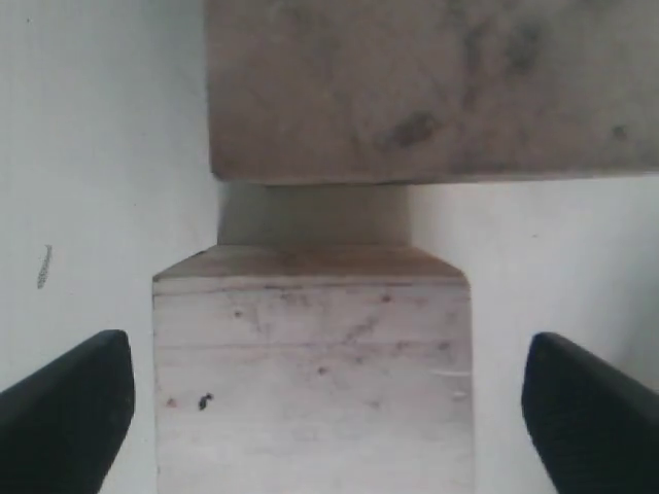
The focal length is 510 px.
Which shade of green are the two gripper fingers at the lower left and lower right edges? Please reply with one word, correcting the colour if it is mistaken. Black.
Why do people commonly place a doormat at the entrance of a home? A doormat allows people to wipe dirt and moisture from their shoes before entering.
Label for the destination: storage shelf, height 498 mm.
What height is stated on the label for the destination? 498 mm.
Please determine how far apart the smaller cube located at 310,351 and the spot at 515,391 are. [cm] 9 cm
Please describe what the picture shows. The picture shows two worn, marked blocks on a light surface, with the dark fingers of a gripper visible at the lower left and right.
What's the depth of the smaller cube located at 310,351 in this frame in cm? 9 cm
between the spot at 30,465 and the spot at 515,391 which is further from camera the spot at 515,391
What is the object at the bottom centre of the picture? It is a pale block with dark marks on its surface.
